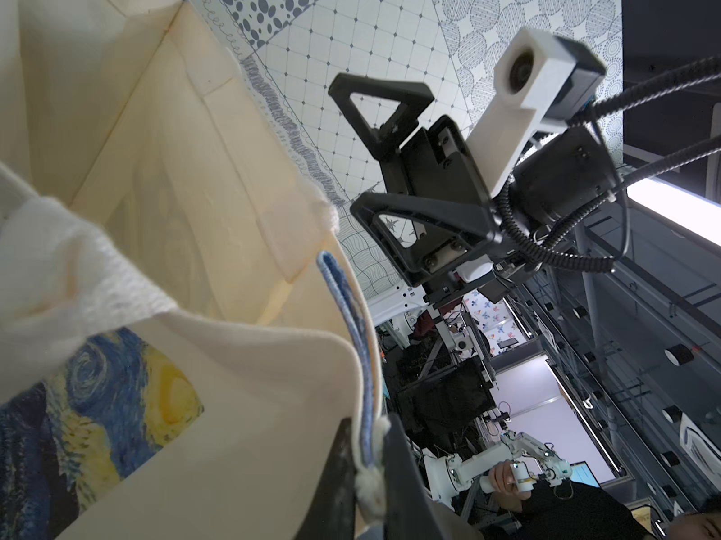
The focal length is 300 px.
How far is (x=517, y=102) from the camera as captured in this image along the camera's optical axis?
16.5 cm

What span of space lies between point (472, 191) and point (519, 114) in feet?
0.156

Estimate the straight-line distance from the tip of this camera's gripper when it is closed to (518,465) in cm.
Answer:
110.0

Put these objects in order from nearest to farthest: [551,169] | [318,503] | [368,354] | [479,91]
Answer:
1. [318,503]
2. [368,354]
3. [551,169]
4. [479,91]

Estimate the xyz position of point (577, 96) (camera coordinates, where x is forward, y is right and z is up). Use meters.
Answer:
(0.166, 0.123, 0.092)

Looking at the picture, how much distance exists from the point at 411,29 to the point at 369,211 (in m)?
0.596

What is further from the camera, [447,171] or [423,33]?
[423,33]

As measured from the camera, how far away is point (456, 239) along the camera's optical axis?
7.17 inches

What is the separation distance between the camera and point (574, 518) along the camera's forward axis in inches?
37.95

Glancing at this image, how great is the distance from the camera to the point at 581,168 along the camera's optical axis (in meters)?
0.215

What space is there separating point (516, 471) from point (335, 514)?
3.696ft

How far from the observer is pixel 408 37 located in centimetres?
58.9

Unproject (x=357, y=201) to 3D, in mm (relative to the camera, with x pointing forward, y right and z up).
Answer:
(161, -1, 34)

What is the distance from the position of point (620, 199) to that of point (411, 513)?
256 mm

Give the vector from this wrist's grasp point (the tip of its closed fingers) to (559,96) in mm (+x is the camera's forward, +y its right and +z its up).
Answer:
(68, 108, 139)

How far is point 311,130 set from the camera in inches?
26.77

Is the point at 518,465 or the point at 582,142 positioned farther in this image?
the point at 518,465

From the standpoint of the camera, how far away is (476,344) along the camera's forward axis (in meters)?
0.949

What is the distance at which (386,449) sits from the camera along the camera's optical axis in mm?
80

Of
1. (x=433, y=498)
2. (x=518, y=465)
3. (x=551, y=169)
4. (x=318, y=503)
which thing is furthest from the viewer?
(x=433, y=498)

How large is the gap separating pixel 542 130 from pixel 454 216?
2.99 inches

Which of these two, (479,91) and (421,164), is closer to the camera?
(421,164)

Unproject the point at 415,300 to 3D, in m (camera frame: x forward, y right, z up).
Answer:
(0.566, 0.103, -0.052)

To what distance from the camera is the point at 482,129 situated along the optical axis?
0.681 feet

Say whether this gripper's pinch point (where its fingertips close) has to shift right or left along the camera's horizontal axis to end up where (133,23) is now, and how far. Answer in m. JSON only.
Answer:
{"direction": "left", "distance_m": 0.138}

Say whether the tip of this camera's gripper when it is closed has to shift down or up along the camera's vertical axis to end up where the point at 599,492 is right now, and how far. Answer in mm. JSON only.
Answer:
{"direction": "down", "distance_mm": 650}

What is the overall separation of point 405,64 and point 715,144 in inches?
21.66
